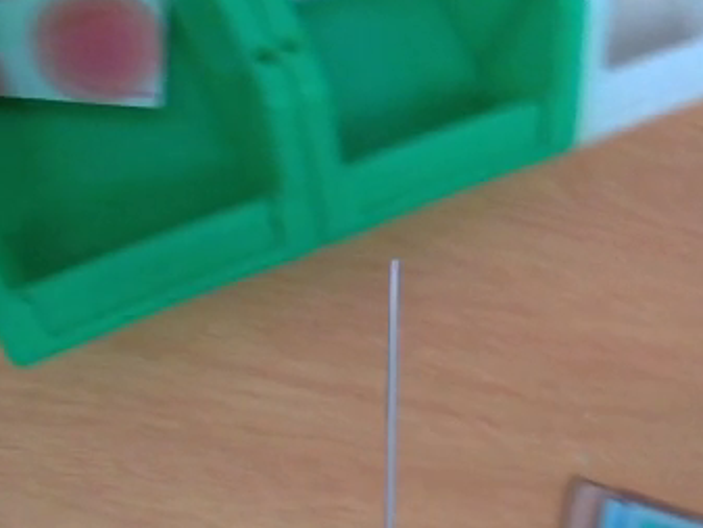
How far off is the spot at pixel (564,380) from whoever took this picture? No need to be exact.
Estimated at 0.35 m.
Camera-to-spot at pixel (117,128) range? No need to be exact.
I'd say 0.34 m.
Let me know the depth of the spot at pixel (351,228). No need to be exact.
0.32 m, roughly.
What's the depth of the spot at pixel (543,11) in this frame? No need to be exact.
Its depth is about 0.32 m.
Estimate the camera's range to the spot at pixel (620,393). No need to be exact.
It's 0.36 m away.
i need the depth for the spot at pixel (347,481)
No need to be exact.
Estimated at 0.32 m.
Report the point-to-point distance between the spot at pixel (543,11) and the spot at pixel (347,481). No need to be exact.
Just about 0.20 m.
